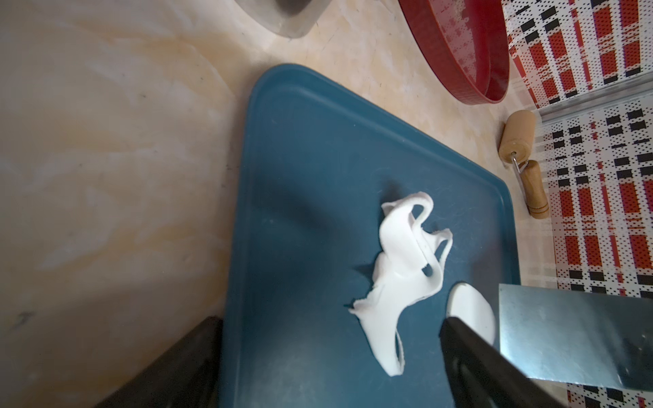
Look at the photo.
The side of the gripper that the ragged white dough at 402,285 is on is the right.
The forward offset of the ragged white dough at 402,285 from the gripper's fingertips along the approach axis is 5.4 centimeters.
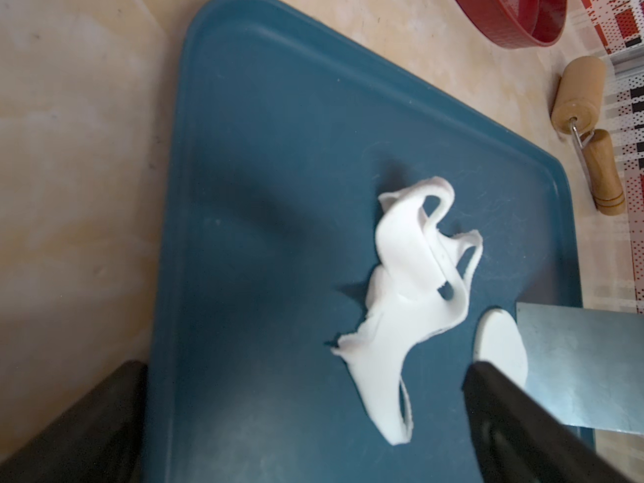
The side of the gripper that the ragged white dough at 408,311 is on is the right.
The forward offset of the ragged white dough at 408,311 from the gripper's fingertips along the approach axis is 5.5 centimeters.
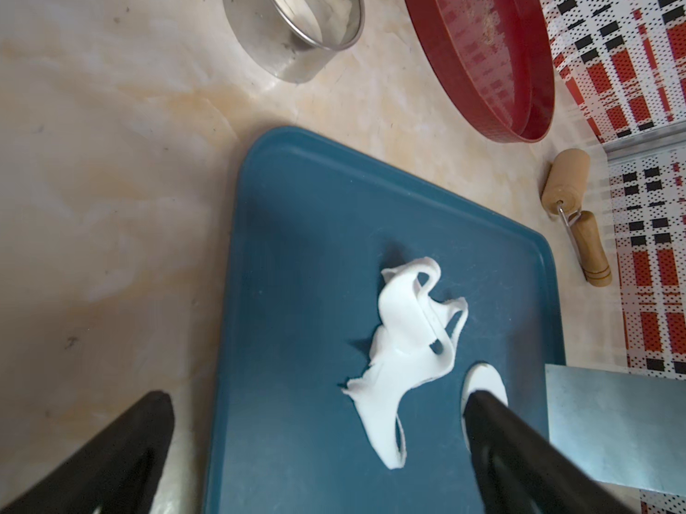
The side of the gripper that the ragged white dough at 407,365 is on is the right.
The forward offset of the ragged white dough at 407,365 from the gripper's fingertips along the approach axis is 7.3 centimeters.
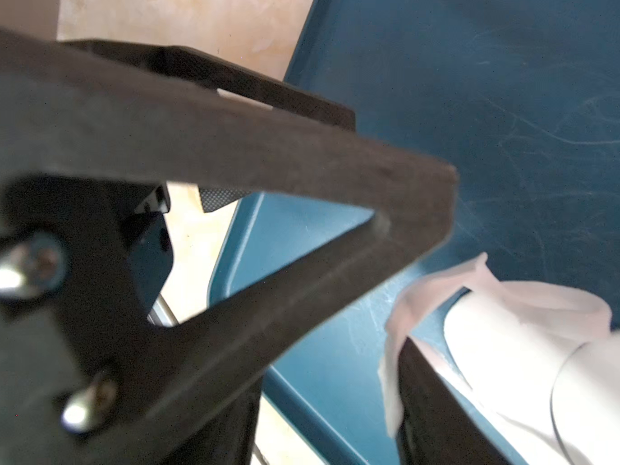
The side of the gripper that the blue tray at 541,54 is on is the right.
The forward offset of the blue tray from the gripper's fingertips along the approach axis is 8.4 centimeters.
